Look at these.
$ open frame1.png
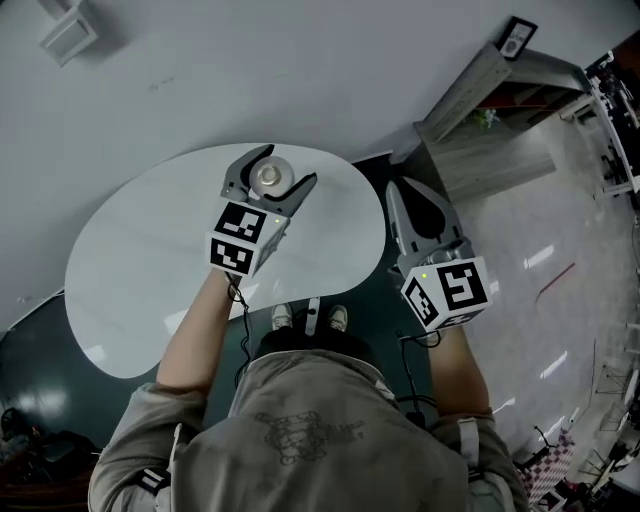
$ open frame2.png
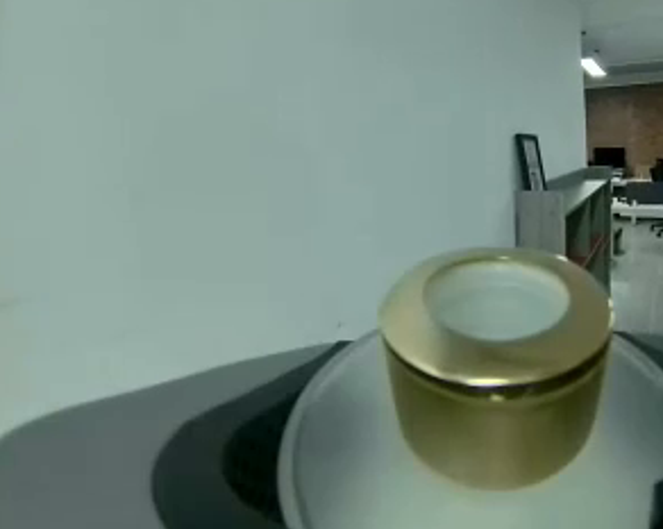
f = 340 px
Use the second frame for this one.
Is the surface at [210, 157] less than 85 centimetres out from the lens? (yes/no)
Yes
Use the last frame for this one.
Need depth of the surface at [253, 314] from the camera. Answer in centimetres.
39.6 centimetres
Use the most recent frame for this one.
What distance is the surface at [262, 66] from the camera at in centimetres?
34.8 centimetres
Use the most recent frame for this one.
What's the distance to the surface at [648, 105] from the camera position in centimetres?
301.8 centimetres
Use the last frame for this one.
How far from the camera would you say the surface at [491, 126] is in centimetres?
65.0 centimetres
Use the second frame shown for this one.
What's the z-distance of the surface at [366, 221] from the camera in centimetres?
47.5 centimetres
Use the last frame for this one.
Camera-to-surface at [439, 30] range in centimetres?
49.6 centimetres
